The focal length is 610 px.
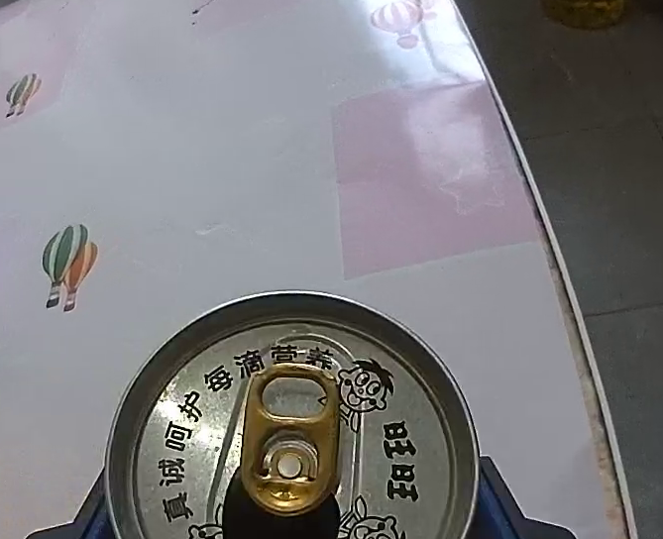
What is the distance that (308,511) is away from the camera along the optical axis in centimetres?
9.2

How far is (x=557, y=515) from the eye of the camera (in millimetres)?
151

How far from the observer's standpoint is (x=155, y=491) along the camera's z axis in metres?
0.096

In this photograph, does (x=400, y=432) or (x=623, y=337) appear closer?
(x=400, y=432)

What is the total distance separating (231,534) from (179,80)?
0.277m

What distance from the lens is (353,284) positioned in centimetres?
21.2

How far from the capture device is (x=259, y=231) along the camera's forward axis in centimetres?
23.8

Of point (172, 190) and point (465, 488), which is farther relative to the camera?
point (172, 190)

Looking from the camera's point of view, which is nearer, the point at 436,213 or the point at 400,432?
the point at 400,432

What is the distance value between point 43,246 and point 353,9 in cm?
20.4

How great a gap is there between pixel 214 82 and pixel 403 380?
24.4 cm

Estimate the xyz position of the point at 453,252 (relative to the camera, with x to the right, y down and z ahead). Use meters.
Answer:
(0.042, -0.006, 0.209)

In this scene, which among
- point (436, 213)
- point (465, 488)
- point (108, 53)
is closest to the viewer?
point (465, 488)

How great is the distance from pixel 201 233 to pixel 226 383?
14.8 cm

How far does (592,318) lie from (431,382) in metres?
0.615

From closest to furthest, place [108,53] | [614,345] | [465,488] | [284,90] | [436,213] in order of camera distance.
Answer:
[465,488] < [436,213] < [284,90] < [108,53] < [614,345]

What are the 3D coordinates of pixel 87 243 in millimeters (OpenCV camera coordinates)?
(-112, -14, 265)

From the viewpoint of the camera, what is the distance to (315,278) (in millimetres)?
218

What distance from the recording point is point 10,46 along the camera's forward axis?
448 mm

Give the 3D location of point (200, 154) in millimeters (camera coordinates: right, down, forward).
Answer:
(-60, -54, 275)

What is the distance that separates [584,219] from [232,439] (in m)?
0.713

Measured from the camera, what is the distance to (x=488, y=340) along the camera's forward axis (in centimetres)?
18.7

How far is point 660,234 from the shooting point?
2.215 ft
